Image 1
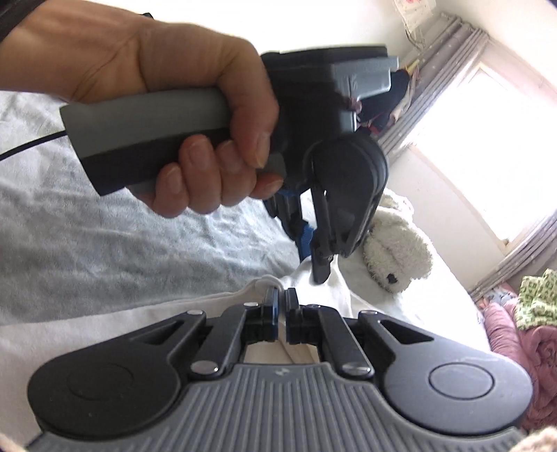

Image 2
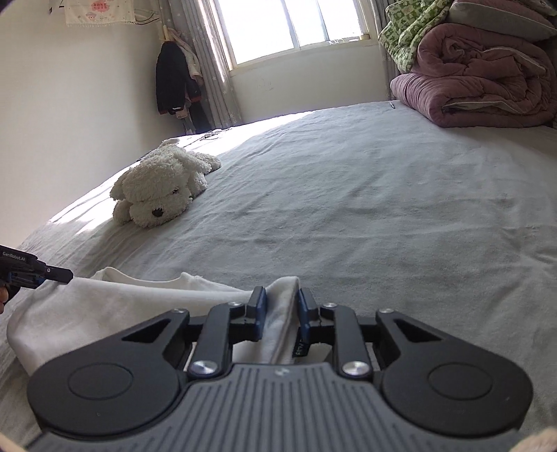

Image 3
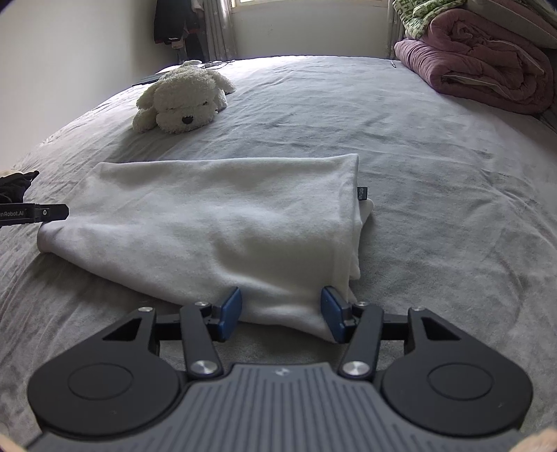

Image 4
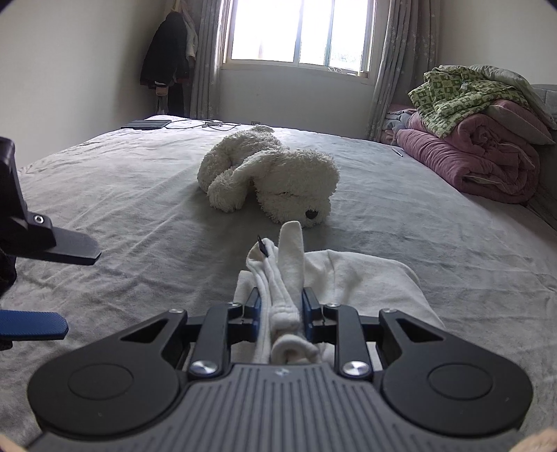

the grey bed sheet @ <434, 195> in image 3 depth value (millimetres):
241
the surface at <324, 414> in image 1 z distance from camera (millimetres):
41
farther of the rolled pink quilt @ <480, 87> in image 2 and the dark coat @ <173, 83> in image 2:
dark coat
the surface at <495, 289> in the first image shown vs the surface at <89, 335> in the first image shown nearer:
surface at <89, 335> in the first image shown
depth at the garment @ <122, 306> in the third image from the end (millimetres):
155
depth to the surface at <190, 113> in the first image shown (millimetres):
101
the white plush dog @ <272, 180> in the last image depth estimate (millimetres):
368
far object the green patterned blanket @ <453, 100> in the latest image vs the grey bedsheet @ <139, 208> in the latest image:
green patterned blanket
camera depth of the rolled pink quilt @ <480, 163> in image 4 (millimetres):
702
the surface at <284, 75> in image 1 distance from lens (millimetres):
110
